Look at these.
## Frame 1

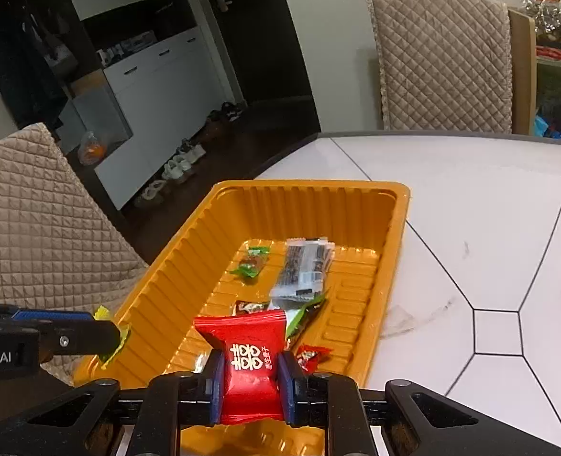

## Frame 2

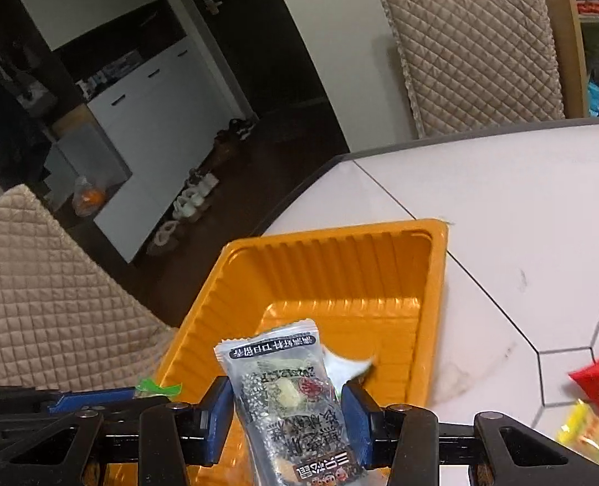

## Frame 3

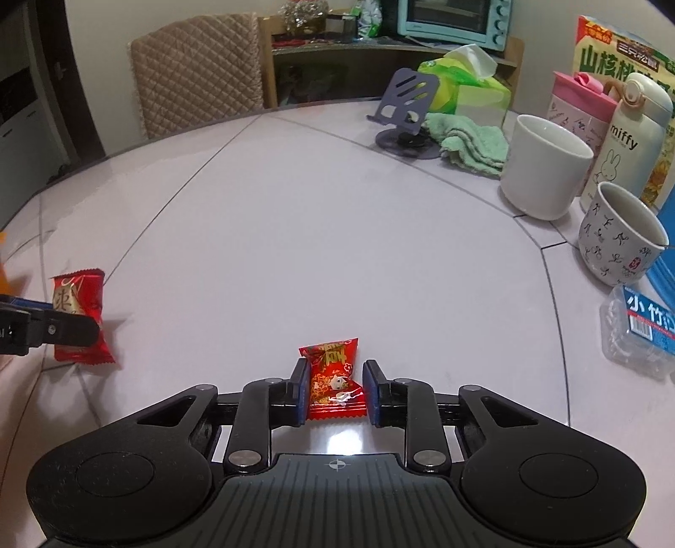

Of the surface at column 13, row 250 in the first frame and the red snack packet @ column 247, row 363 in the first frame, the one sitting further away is the surface at column 13, row 250 in the first frame.
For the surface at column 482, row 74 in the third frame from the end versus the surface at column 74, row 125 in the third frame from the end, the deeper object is the surface at column 74, row 125 in the third frame from the end.
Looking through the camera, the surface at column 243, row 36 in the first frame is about 108.1 in away.
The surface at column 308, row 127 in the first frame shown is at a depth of 96.0 in.
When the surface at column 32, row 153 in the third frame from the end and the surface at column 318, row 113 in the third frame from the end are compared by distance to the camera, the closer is the surface at column 32, row 153 in the third frame from the end.
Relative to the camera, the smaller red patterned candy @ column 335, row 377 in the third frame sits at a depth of 5.6 in.
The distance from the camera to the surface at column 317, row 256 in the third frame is 9.2 in.
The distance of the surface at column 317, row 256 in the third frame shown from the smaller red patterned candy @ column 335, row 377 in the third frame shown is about 4.5 in.
